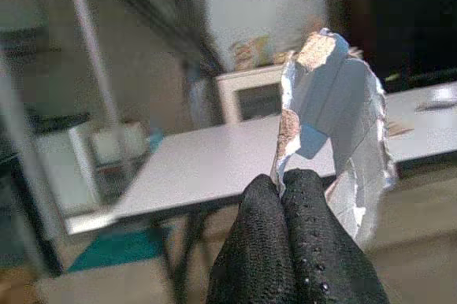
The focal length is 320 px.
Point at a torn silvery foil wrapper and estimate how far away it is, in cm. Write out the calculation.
Position in the image: (333, 100)
Endpoints: (279, 131), (386, 142)
Size in pixels = sqrt((386 - 279)**2 + (142 - 131)**2) = 108 px
True size ~ 3.9 cm
Distance from the camera = focal length * true size / size in pixels = 320 * 3.9 / 108 = 11.6 cm
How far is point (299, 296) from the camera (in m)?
0.059
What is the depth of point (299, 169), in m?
0.107
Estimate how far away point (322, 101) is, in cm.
12.7
